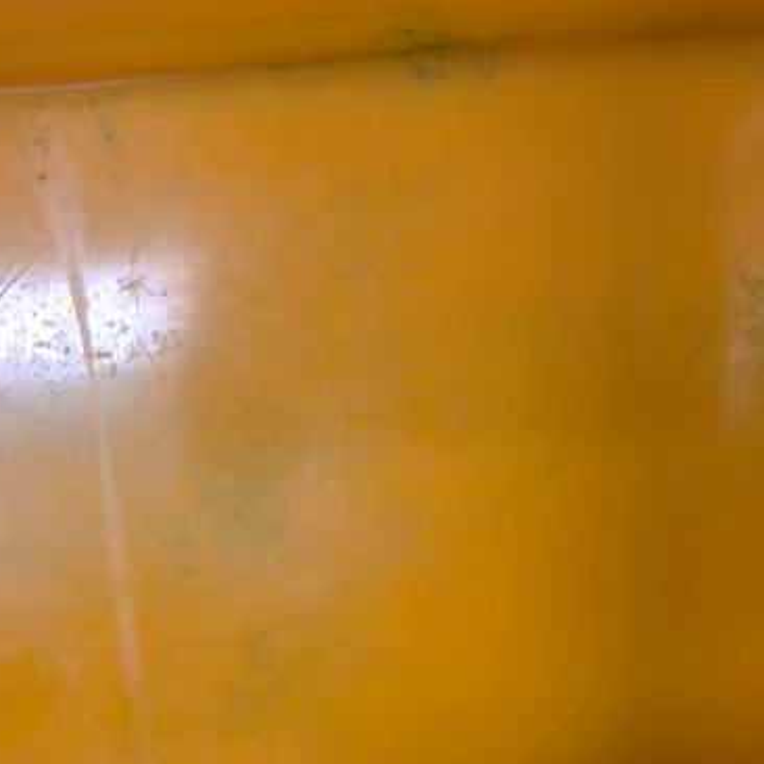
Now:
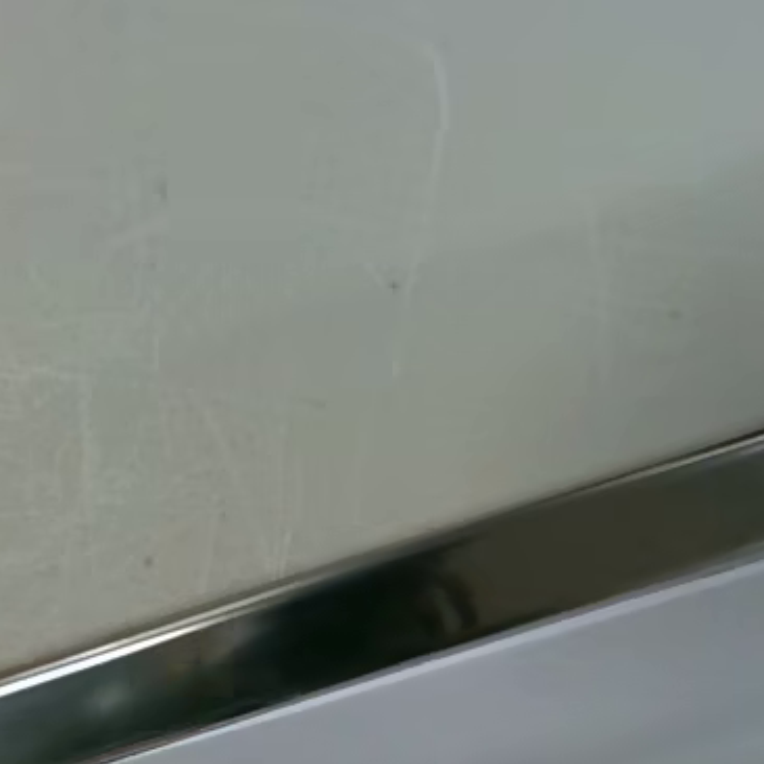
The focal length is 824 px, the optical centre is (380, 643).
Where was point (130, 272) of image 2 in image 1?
out of view
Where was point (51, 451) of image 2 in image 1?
out of view
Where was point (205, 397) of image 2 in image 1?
out of view
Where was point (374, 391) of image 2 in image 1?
out of view
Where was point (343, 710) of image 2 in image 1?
out of view
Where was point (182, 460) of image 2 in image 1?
out of view
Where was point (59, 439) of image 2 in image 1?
out of view
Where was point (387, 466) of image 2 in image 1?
out of view
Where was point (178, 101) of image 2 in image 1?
out of view
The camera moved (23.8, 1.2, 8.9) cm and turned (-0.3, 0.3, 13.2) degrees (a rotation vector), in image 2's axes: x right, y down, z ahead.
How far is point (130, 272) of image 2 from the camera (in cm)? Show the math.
In image 1: out of view, so can't triangulate
Depth: about 10.3 cm
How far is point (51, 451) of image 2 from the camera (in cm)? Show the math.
In image 1: out of view, so can't triangulate
Depth: about 10.8 cm
